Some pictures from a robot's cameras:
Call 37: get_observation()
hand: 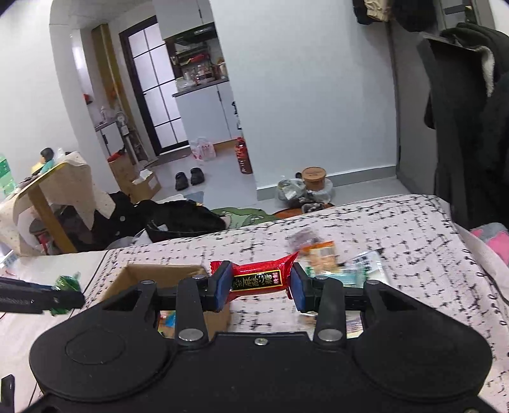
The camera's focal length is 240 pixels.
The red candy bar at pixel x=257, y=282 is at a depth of 0.128 metres.
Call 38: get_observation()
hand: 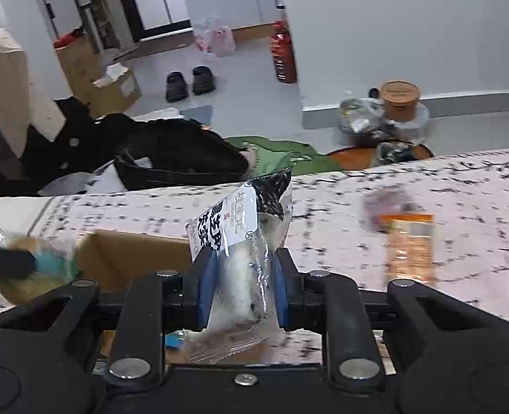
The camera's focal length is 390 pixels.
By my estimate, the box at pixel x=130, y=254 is 0.330 metres from the camera.
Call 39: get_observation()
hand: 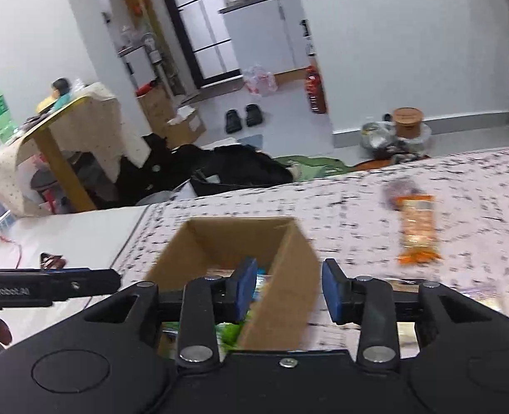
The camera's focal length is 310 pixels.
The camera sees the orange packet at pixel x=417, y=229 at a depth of 0.322 metres.
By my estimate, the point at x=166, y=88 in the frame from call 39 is 3.026 metres from the camera.
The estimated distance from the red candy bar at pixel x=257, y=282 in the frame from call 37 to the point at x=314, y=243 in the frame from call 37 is 0.259 metres.
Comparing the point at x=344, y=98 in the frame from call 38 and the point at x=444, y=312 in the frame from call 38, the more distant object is the point at x=344, y=98 in the frame from call 38.
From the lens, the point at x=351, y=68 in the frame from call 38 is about 1.311 metres away.
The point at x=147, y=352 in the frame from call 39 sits 0.057 metres from the camera.
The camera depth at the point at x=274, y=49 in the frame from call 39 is 2.360 metres.
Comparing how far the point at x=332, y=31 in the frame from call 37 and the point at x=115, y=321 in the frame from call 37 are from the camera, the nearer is the point at x=115, y=321 in the frame from call 37.
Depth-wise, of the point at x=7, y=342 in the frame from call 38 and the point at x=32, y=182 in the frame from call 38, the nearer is the point at x=7, y=342 in the frame from call 38.
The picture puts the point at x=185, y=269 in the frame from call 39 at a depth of 0.378 metres.
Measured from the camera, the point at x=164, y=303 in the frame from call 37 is 0.085 metres away.
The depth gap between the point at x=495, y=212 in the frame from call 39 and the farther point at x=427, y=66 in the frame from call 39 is 0.800 metres.
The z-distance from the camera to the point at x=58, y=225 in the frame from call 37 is 0.813 metres.
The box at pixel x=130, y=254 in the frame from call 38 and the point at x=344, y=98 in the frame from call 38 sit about 1.228 metres from each other.
